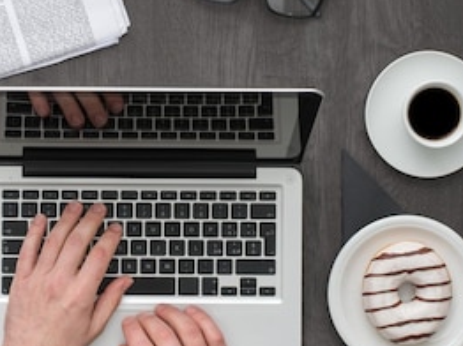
(1) How far does the laptop keyboard near (166, 237) extend at its longest? Reply in plain English.
Solution: In real life, the laptop keyboard near (166, 237) is about 0.28 metres long.
(2) the depth at the laptop keyboard near (166, 237)? Reply in plain English.
Solution: The range from the camera to the laptop keyboard near (166, 237) is 1.61 metres.
(3) Can you tell how far the white plate near (359, 320) is from the camera? Reply in plain English.
Solution: As far as I can tell, the white plate near (359, 320) is 1.61 metres from the camera.
